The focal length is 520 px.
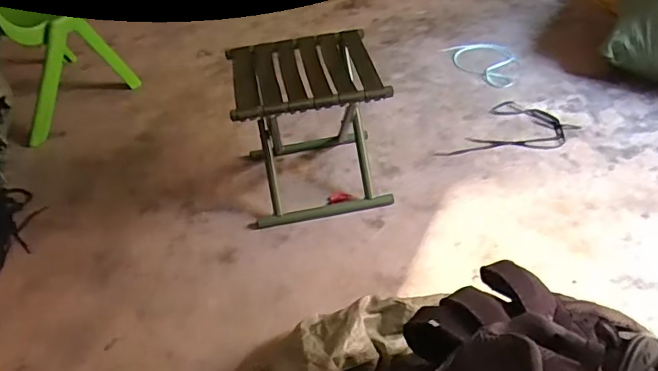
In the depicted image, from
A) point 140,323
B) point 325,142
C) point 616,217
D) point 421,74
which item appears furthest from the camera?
point 421,74

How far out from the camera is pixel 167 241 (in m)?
1.17

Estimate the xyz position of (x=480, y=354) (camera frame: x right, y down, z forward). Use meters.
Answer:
(0.109, 0.122, 0.378)

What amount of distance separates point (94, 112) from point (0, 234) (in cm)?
55.5

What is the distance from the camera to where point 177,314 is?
3.291 ft

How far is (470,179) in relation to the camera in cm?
122.0

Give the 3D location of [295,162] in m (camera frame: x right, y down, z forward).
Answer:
(-0.083, -0.058, 1.290)

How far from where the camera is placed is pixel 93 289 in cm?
107.3

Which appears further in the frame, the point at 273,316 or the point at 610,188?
the point at 610,188

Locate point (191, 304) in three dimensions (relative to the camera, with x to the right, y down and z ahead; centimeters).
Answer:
(-26.8, 23.1, 101.9)

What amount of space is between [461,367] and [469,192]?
2.756 feet

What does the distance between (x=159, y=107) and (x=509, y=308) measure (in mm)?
1332

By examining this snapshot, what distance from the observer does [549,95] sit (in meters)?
1.43

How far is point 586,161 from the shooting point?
1231 mm

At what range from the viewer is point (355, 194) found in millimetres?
1189

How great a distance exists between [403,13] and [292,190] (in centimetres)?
95.2

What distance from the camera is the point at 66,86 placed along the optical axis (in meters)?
1.69

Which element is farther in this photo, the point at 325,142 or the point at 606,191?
the point at 325,142

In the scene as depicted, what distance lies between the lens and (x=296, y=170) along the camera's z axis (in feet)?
4.16

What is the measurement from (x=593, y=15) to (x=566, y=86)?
54.4 centimetres

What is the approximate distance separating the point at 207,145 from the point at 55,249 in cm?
43.5

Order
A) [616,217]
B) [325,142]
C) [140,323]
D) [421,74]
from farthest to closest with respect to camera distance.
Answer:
[421,74] → [325,142] → [616,217] → [140,323]
